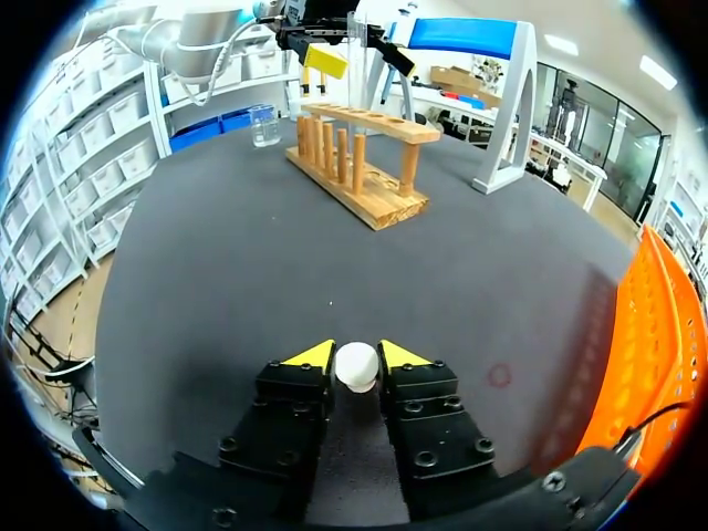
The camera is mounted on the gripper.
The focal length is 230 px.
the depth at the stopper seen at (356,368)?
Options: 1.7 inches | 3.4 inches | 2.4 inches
3.4 inches
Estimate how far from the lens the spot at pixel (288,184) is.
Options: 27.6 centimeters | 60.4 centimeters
27.6 centimeters
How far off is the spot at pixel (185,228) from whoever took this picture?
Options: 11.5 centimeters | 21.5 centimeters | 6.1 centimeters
21.5 centimeters
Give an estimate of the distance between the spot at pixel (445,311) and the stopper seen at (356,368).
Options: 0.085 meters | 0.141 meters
0.085 meters
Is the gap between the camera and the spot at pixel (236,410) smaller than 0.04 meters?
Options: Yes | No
No
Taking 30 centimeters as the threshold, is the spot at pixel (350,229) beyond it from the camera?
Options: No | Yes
No
